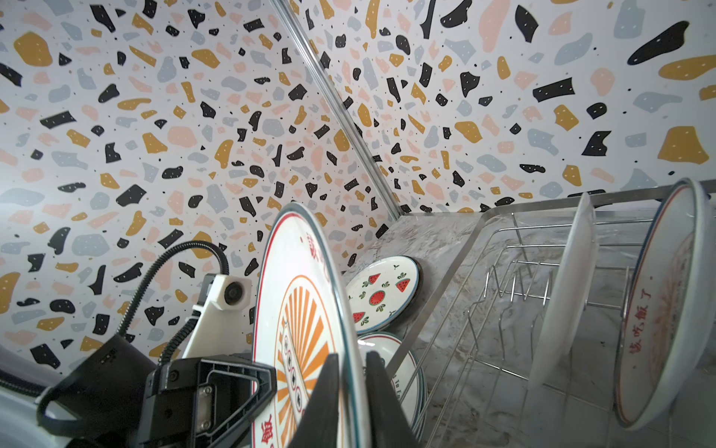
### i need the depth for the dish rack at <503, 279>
Approximately 41.8 cm

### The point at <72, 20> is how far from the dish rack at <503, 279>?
Approximately 101.4 cm

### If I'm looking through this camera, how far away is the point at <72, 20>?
Approximately 55.0 cm

